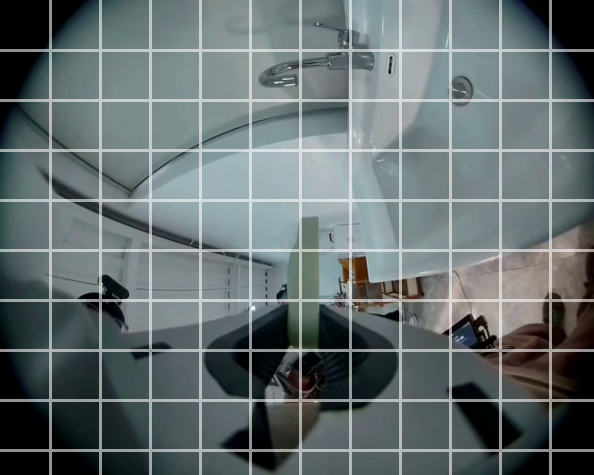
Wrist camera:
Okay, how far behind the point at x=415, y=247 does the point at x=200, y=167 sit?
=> The point at x=200, y=167 sits 29 centimetres further back.
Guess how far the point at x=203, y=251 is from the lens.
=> Looks like 191 centimetres.
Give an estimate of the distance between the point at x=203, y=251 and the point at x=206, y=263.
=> Just about 39 centimetres.
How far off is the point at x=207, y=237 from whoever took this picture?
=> Its depth is about 161 centimetres.
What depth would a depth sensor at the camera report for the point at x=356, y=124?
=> 38 centimetres from the camera.
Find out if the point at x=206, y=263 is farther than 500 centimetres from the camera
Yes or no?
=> no
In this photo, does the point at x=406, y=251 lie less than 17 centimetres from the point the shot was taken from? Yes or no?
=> no
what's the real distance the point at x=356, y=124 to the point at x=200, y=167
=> About 68 centimetres, straight-line.
